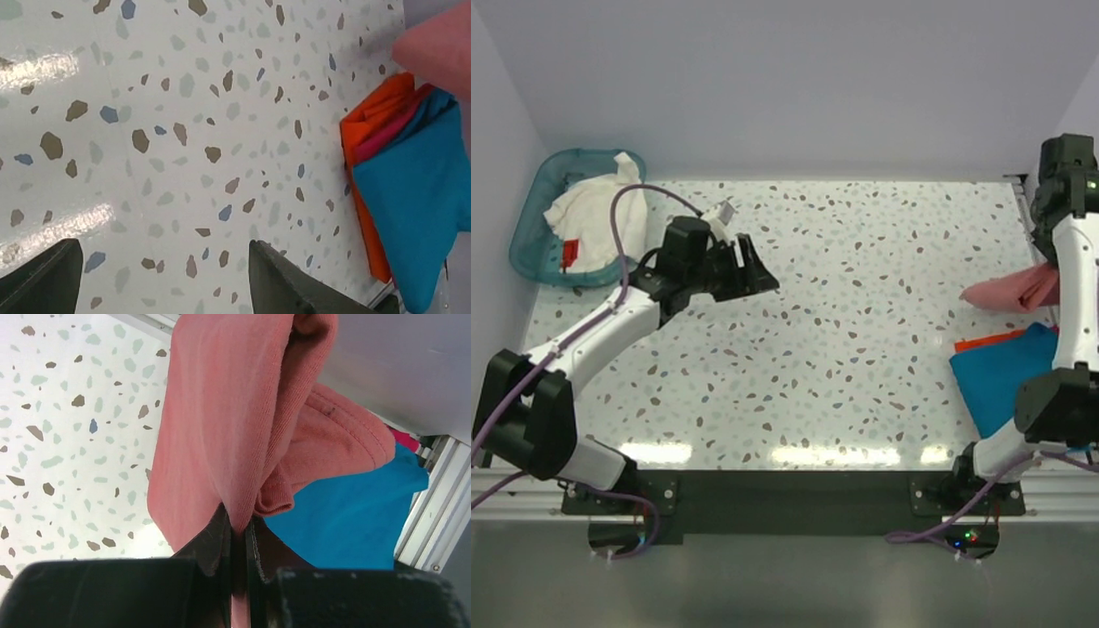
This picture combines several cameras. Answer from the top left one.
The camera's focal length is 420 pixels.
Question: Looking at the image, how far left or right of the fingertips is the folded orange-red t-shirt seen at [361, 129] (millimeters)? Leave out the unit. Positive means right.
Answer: 216

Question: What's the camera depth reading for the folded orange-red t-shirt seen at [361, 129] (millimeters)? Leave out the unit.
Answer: 497

